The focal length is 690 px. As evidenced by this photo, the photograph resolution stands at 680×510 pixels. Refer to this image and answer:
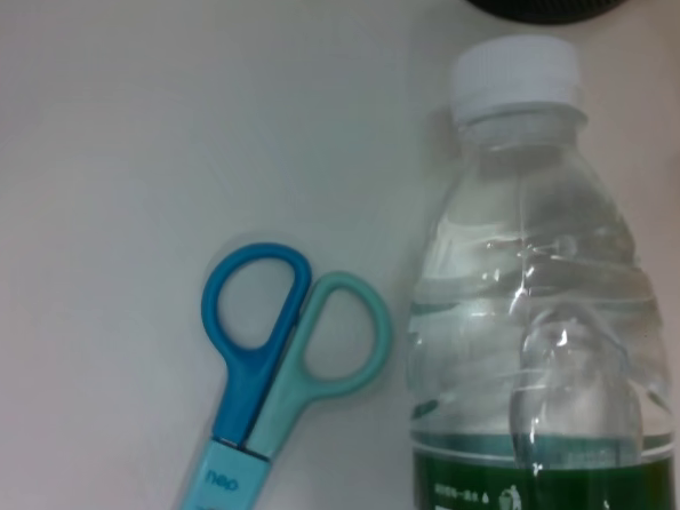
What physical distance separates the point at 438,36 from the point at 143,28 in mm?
87

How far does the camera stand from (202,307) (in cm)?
19.2

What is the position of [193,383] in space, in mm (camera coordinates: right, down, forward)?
(-40, 35, 191)

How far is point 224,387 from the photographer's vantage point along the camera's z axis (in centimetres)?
19.1

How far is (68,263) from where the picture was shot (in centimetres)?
19.5

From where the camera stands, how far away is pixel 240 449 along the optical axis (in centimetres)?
18.7

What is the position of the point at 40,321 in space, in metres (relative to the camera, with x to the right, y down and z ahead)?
(-0.082, 0.018, 0.193)

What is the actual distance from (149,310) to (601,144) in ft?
0.455

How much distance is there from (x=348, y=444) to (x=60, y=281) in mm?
91

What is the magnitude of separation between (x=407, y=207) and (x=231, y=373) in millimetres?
68

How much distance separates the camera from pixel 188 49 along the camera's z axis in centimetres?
20.4

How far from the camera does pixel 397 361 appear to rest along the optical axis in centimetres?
19.4

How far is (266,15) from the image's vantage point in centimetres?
20.6

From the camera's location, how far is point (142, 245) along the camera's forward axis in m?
0.196

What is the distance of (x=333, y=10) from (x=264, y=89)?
0.104ft

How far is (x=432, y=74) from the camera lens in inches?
8.07

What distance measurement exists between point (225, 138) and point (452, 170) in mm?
66

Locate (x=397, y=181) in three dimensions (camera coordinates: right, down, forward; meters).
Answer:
(0.017, -0.021, 0.200)
